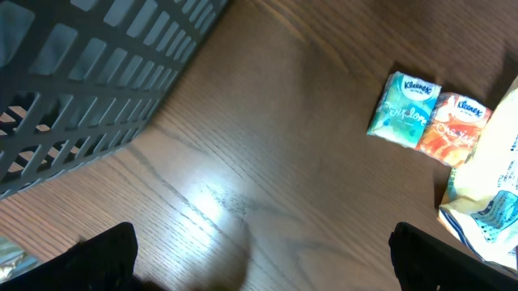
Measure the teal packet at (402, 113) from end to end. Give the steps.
Actual span ≈ 7.3 cm
Endpoints: (392, 141), (416, 77)
Span in pixels = sqrt((416 - 392)^2 + (141 - 77)^2) = 68 px
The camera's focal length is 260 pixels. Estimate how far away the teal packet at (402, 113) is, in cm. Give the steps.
Depth = focal length * actual span / span in pixels = 260 * 7.3 / 68 = 27.9 cm
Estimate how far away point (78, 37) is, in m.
0.123
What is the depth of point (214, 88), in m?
0.327
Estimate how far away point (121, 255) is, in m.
0.086
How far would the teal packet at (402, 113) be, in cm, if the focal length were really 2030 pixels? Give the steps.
Depth = focal length * actual span / span in pixels = 2030 * 7.3 / 68 = 217.9 cm
